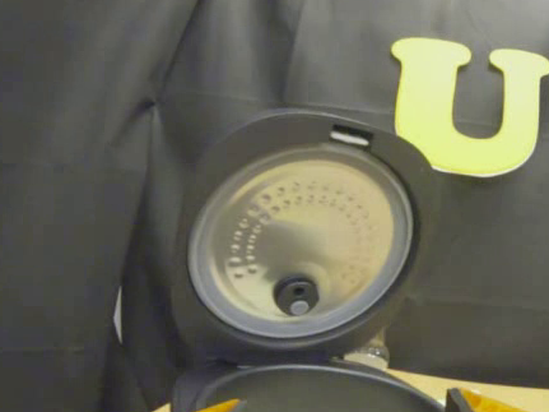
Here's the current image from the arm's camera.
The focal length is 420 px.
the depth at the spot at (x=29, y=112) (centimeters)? 62.3 cm.
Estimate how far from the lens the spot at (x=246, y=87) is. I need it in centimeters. 88.0 cm.
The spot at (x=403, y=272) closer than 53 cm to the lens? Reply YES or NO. YES.
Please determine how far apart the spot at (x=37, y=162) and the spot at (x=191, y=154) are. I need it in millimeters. 347 mm.
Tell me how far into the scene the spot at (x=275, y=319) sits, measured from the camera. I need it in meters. 0.386 m.
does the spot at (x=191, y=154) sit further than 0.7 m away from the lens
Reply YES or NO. YES.
